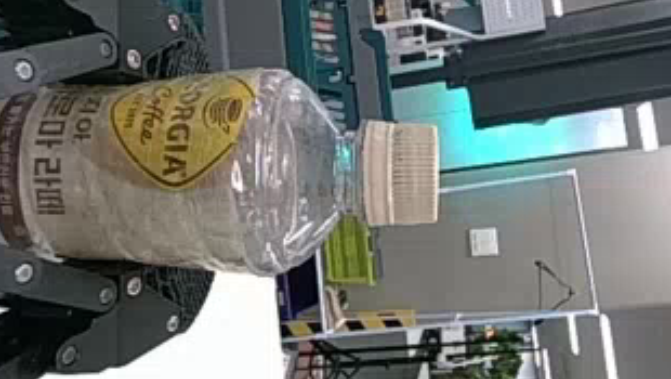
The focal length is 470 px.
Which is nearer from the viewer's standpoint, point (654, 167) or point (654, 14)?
point (654, 14)

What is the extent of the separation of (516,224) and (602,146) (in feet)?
1.816

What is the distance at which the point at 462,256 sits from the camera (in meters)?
2.190

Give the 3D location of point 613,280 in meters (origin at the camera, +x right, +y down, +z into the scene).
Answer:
(1.241, 0.408, 1.991)

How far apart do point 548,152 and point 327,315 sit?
1.266m

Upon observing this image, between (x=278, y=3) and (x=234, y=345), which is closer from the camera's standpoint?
(x=278, y=3)

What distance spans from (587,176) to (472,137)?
55.2 cm

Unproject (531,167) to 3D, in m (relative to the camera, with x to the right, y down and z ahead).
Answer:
(0.923, -0.101, 2.126)

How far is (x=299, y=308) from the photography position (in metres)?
2.048

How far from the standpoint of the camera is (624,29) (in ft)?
4.444

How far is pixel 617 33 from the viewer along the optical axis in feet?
4.412

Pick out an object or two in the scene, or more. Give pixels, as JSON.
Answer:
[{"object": "beige-capped bottle", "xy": [286, 172]}]

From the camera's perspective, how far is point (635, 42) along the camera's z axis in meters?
1.309

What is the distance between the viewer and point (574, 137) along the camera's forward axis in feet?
6.947

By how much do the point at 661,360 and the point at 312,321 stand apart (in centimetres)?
267.1

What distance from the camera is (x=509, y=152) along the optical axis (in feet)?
7.182

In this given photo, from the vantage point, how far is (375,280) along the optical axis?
7.220 ft

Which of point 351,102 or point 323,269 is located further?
point 323,269
